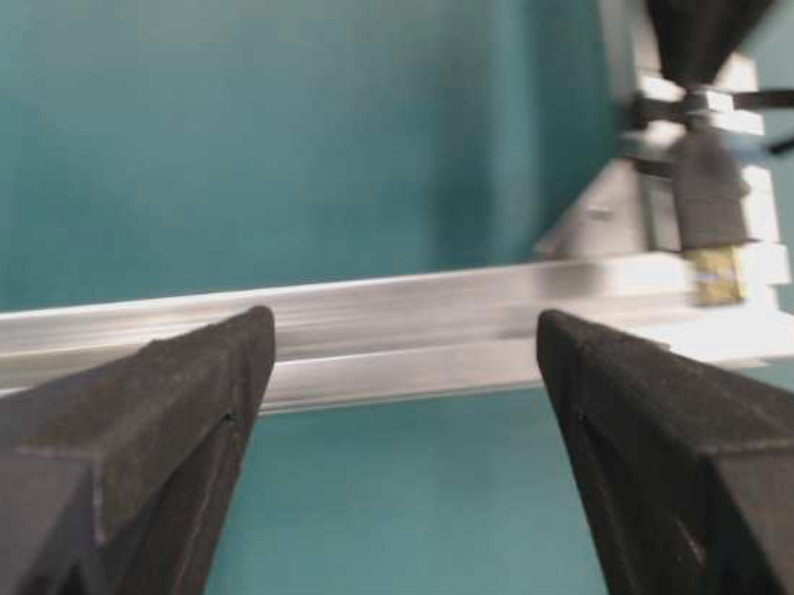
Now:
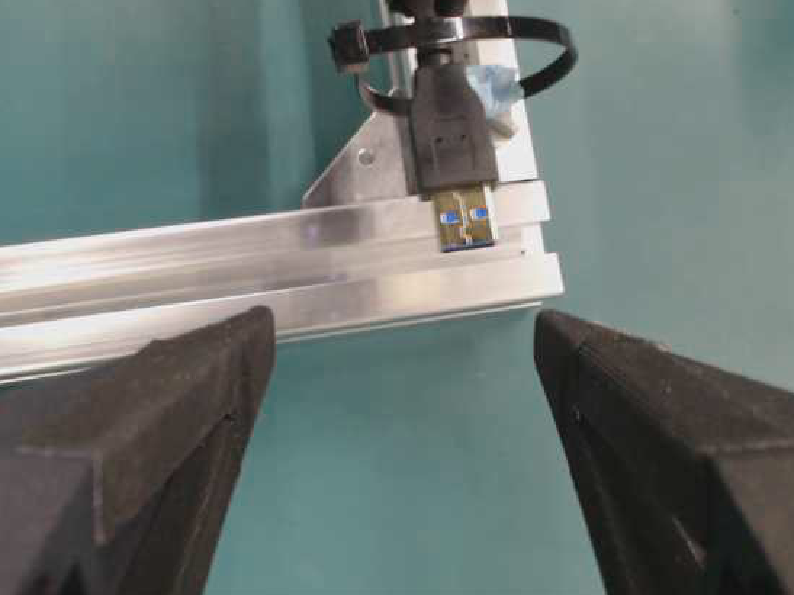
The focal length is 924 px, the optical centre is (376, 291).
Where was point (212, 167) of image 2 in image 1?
[440, 220]
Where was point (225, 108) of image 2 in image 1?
[455, 163]
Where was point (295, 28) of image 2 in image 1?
[524, 87]
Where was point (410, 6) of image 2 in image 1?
[679, 76]
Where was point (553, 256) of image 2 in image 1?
[791, 316]
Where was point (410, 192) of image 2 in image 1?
[649, 249]
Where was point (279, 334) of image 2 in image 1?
[514, 387]
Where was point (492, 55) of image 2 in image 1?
[734, 119]
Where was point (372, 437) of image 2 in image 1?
hidden
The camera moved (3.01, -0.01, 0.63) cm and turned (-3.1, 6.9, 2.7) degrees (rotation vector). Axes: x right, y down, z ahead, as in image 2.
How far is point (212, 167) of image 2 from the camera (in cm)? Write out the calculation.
Same point in image 1: (440, 220)
Lens distortion: small
Corrected for the turn = (440, 220) rotated by (3.1, -6.9, -2.7) degrees = (324, 169)
Shift in x = 324 - 212 = 112 px
Pixels from centre = 324 - 376 = -52 px
Depth = (focal length * move right - pixels from centre * move ahead) / shift = (924 * 3.01 - (-52) * 0.63) / 112 = (2781.24 - (-32.76)) / 112 = 2814 / 112 = 25.1 cm
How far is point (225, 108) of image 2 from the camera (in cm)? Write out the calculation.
Same point in image 1: (455, 163)
Lens distortion: small
Corrected for the turn = (455, 163) rotated by (3.1, -6.9, -2.7) degrees = (336, 111)
Shift in x = 336 - 225 = 111 px
Pixels from centre = 336 - 376 = -40 px
Depth = (focal length * move right - pixels from centre * move ahead) / shift = (924 * 3.01 - (-40) * 0.63) / 111 = (2781.24 - (-25.2)) / 111 = 2806.44 / 111 = 25.3 cm
